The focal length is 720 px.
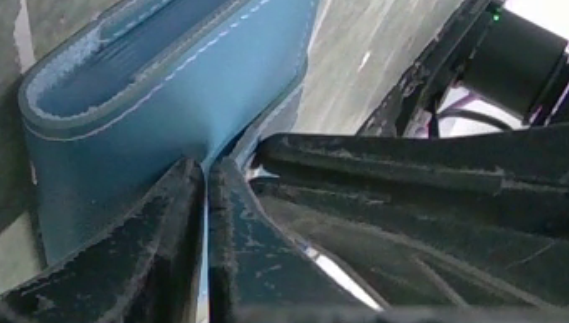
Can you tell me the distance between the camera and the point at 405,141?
158 mm

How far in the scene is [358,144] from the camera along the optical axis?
160mm

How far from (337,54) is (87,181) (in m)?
0.16

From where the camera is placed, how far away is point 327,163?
0.16m

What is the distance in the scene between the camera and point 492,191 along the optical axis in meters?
0.15

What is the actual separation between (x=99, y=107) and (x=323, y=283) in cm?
4.6

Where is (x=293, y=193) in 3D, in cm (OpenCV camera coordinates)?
(0.2, 0.7, 16.0)

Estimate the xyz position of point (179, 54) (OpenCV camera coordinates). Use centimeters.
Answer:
(-1.8, -1.8, 12.0)

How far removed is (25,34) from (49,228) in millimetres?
41

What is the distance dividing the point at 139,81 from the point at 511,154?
7.9 cm

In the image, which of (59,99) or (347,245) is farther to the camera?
(347,245)

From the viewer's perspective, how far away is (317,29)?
0.753 feet

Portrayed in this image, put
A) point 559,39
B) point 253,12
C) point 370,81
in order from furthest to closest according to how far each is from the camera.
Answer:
point 559,39 → point 370,81 → point 253,12

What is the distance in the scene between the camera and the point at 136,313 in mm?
72

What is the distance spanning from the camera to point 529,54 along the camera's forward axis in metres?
0.49

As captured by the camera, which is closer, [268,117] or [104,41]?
[104,41]

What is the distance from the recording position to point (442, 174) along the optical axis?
0.15 metres

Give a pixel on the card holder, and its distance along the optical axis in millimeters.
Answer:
(169, 69), 118 millimeters
